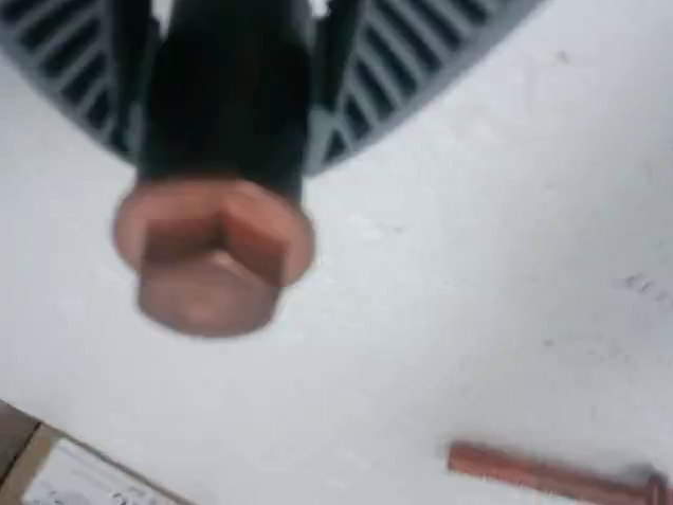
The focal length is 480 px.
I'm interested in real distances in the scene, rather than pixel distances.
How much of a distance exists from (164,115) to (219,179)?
0.021 metres

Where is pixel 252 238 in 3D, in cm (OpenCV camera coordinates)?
(-1.6, -0.3, 9.4)

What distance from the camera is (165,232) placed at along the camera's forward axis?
9.4cm

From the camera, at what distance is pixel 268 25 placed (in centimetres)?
10.8

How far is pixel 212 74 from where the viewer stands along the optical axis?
0.322 feet

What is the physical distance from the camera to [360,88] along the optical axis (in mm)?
97

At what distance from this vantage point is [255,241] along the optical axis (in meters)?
0.094

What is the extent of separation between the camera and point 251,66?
0.101 meters

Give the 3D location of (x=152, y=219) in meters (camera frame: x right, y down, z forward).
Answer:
(-0.036, -0.006, 0.094)

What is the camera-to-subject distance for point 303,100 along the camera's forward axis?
0.356 ft

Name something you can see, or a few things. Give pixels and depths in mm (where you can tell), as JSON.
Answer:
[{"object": "loose copper bolt", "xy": [549, 476]}, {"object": "black sleeve", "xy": [222, 94], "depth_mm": 96}]

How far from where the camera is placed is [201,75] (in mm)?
98
